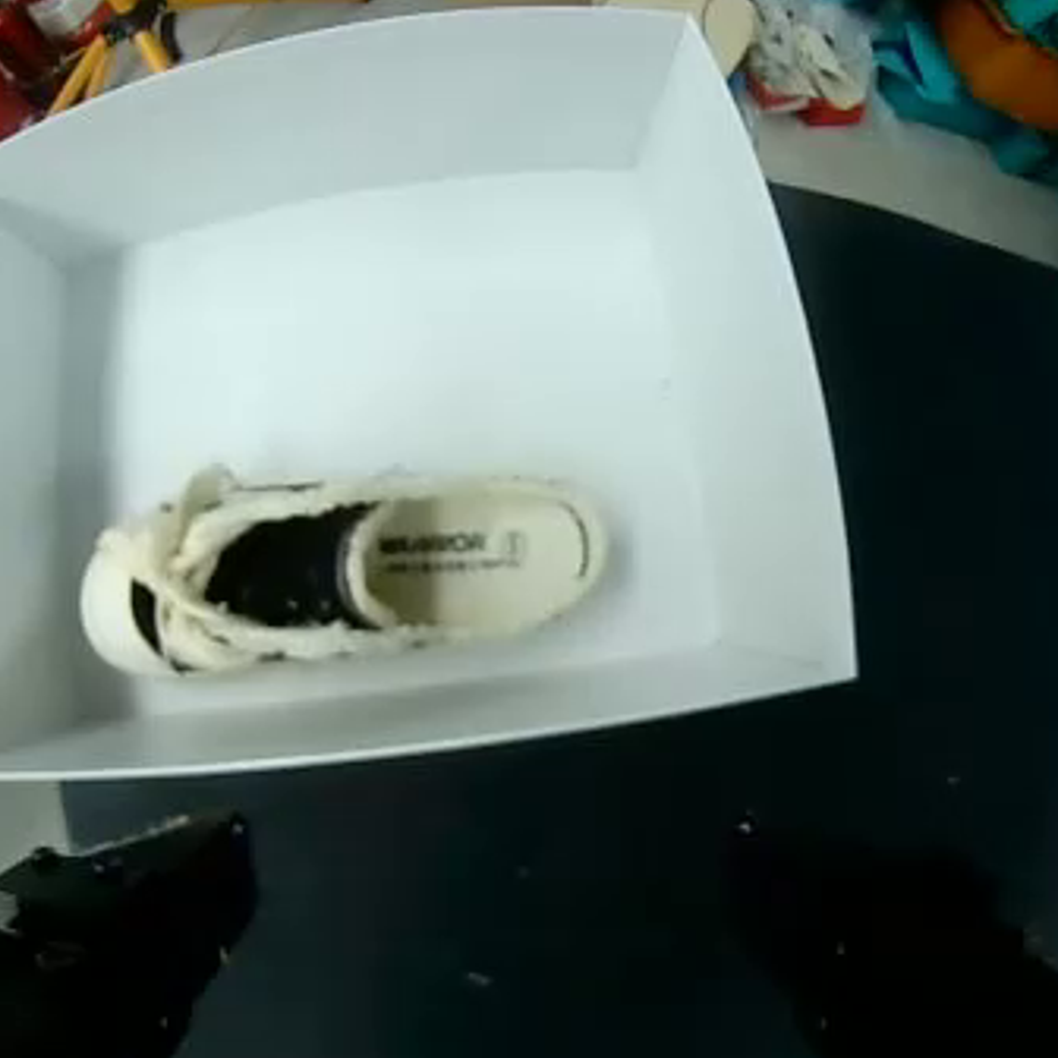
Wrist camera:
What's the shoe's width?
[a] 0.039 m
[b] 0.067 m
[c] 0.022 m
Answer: b
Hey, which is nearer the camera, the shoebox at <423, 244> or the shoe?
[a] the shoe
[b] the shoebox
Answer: a
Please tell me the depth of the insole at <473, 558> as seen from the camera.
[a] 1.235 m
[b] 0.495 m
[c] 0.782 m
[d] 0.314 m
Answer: d
